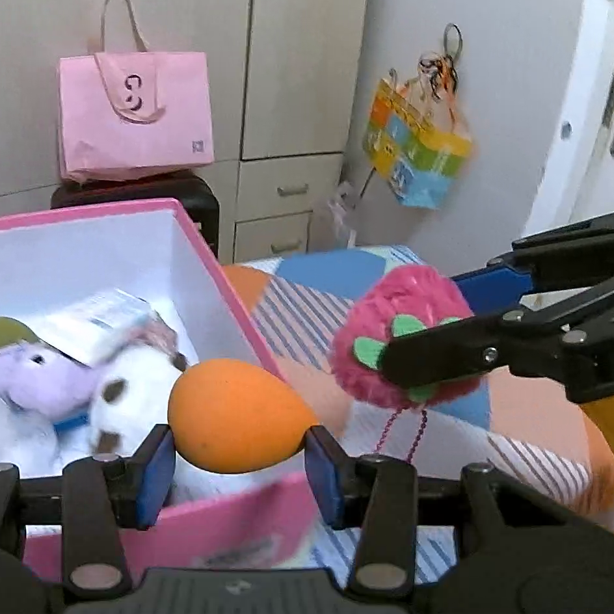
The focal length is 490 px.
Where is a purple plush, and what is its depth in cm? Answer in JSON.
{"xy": [36, 377], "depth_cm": 29.5}
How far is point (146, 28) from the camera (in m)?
0.912
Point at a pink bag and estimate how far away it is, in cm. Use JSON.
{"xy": [133, 113], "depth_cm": 91.6}
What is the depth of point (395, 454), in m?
0.351
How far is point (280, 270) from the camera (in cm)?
54.3
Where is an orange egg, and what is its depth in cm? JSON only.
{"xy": [235, 419], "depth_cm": 15.0}
